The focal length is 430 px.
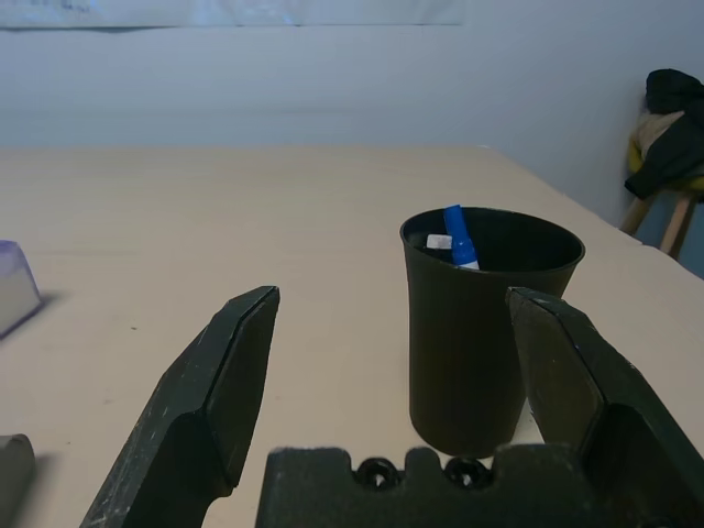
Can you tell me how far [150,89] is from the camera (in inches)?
52.12

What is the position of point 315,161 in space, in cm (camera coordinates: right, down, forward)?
(-7.0, -20.6, 87.3)

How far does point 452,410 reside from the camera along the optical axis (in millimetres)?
219

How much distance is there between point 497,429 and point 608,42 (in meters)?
1.50

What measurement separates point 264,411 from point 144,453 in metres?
0.20

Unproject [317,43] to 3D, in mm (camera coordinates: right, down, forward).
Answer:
(-98, -659, 1290)

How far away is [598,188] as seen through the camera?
152.5 centimetres

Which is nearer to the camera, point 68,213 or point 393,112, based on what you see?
point 68,213

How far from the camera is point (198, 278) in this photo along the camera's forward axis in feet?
1.35

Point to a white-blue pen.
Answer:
[455,237]

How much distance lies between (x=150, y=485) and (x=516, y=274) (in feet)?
0.49

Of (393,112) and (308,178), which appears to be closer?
(308,178)

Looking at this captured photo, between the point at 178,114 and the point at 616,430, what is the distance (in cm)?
150.0

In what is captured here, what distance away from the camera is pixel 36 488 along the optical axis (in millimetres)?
212

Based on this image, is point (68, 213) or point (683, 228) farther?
point (683, 228)

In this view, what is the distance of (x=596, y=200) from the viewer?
1547mm

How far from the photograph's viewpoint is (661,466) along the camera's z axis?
0.219 feet

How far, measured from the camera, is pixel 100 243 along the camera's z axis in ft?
1.60
